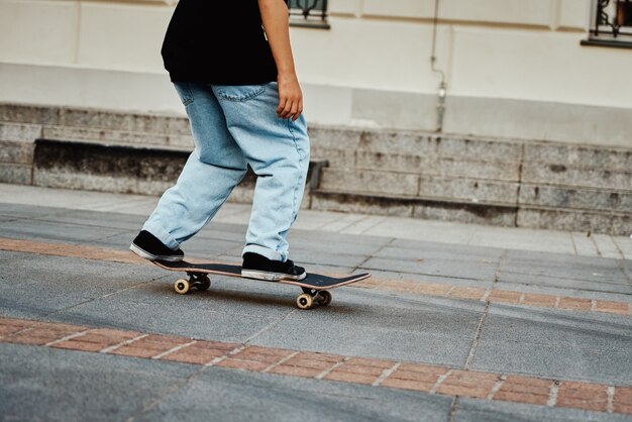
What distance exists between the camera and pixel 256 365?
3947mm

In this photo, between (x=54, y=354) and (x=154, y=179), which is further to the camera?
(x=154, y=179)

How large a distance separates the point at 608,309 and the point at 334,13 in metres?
7.65

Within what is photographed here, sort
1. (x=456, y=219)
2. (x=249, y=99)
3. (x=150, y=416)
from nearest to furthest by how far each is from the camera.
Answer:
(x=150, y=416)
(x=249, y=99)
(x=456, y=219)

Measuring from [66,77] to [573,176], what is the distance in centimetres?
643

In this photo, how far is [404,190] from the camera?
1166cm

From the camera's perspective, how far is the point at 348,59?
1291cm

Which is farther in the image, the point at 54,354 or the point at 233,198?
the point at 233,198

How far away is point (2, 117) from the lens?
13.0 meters

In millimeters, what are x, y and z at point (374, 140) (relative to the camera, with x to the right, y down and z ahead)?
(654, -791, 12055)

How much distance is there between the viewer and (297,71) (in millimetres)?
13008

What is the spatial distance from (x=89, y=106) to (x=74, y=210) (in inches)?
174

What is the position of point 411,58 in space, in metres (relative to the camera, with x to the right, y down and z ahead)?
(1.14, -1.83, 12.77)

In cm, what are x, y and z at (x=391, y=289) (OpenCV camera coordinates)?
(44, 45, 620)

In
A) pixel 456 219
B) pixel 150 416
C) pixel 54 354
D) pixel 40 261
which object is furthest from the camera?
pixel 456 219

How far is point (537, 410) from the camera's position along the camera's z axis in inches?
141

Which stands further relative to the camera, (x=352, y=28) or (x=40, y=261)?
(x=352, y=28)

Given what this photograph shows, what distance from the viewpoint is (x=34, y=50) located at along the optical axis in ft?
44.8

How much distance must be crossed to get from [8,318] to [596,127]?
30.1 ft

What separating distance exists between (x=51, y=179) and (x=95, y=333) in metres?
7.63

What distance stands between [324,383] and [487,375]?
69cm

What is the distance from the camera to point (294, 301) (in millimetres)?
5484

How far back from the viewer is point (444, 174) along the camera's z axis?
11.7 m
